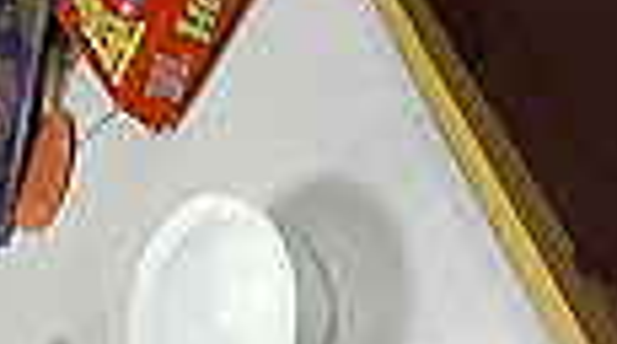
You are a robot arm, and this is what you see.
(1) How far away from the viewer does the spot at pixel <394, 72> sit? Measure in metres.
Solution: About 0.313 meters
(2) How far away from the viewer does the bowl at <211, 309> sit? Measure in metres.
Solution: About 0.342 meters
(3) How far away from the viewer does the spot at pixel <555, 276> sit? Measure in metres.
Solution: About 0.220 meters
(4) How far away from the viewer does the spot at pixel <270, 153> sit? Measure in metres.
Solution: About 0.367 meters
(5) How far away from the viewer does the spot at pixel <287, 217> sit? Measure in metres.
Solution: About 0.345 meters
